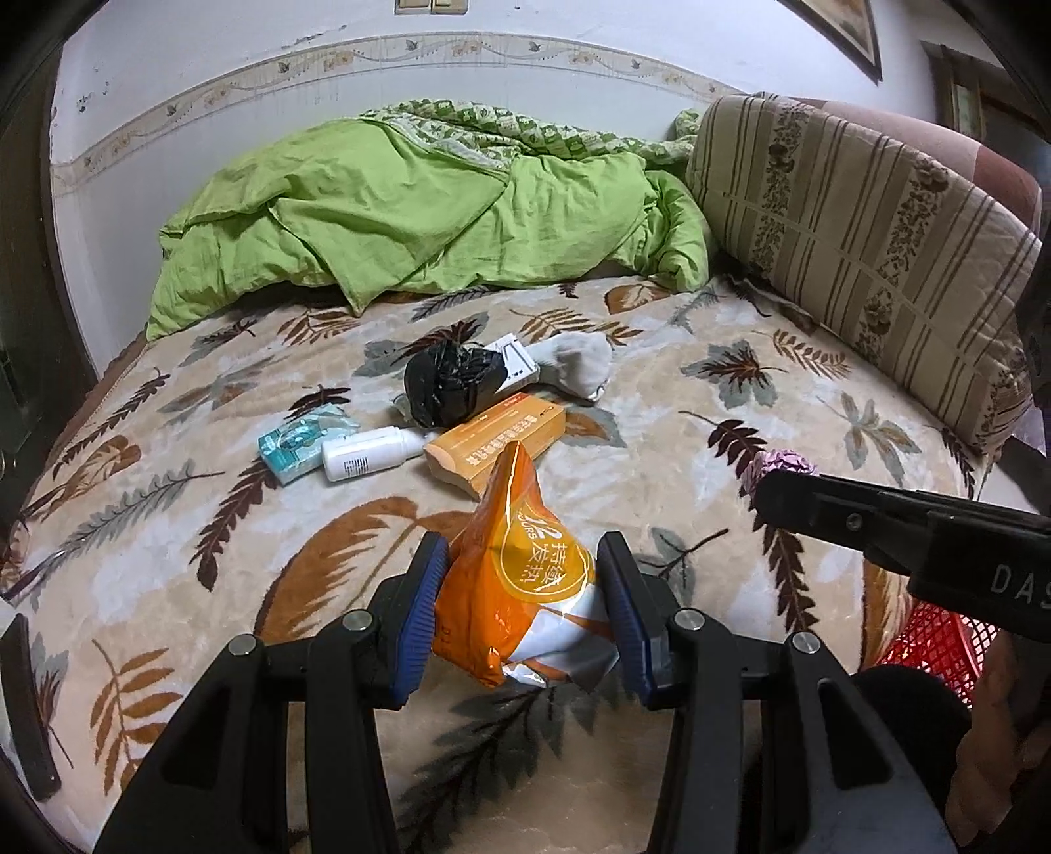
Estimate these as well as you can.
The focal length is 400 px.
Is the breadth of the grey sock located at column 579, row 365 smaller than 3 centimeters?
no

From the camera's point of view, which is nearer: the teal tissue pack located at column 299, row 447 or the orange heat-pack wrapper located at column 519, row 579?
the orange heat-pack wrapper

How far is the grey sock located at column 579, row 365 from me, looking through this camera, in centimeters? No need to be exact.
34 centimeters

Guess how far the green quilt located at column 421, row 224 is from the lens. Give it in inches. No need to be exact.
21 inches

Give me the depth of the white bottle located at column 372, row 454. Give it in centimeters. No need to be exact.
27 centimeters

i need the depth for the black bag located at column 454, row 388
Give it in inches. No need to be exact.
11 inches

